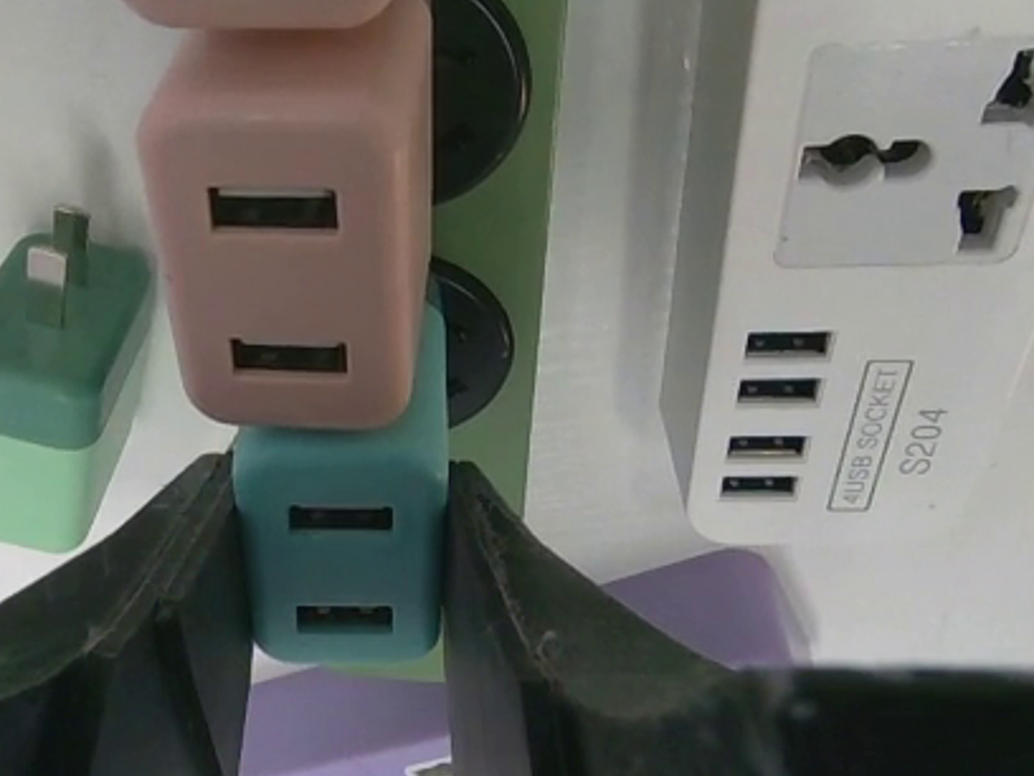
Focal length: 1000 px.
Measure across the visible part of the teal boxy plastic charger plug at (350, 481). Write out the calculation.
True span ≈ 2.5 cm
Edge pixels: (234, 481), (447, 481)
Span in pixels = 447 - 234 = 213 px
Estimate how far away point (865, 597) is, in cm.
23.3
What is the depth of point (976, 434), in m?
0.160
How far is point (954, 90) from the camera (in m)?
0.125
